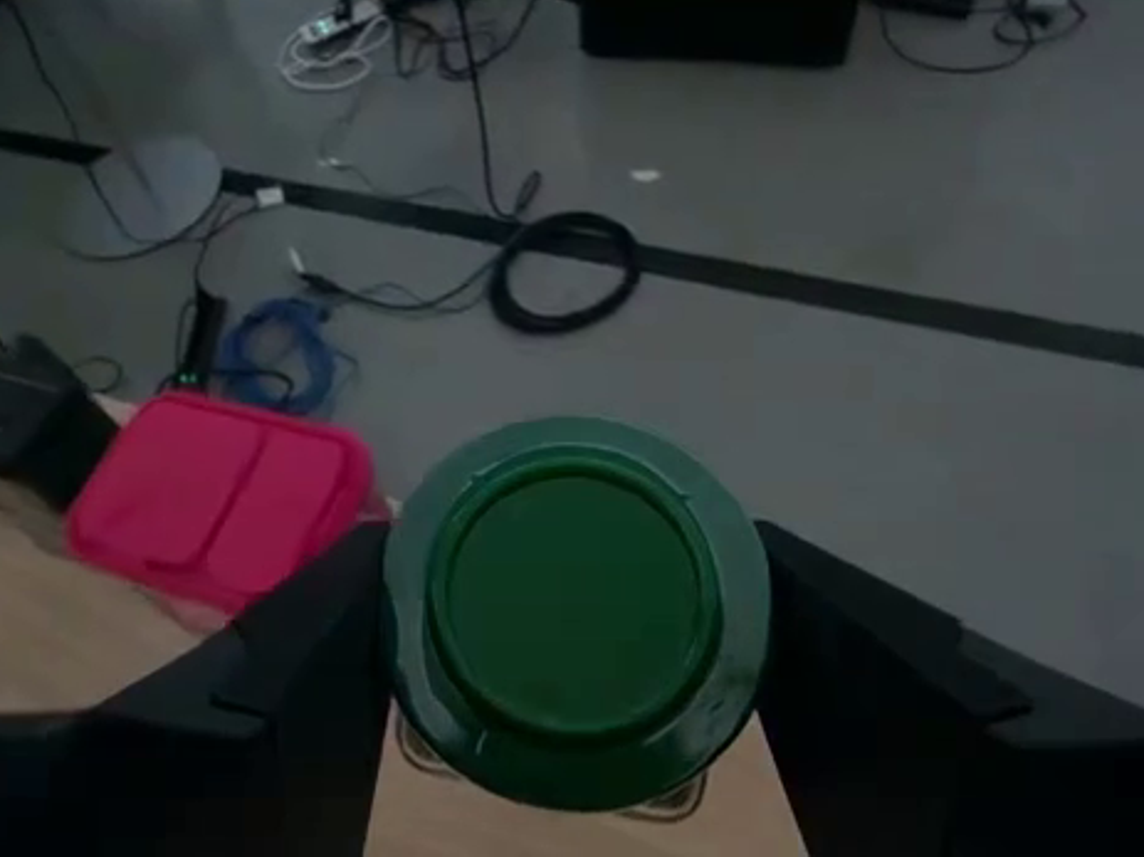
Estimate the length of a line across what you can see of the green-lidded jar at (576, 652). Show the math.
Actual span ≈ 4.1 cm
Edge pixels: (576, 418), (576, 808)
Span in the image = 808 − 418 = 390 px
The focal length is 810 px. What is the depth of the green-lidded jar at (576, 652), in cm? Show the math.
Depth = focal length × actual span / span in the image = 810 × 4.1 / 390 = 8.5 cm
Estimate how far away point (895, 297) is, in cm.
141.9
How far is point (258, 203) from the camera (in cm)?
180.5
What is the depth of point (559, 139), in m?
1.79
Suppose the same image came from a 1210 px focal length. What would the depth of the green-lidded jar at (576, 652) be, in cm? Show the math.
Depth = focal length × actual span / span in the image = 1210 × 4.1 / 390 = 12.7 cm
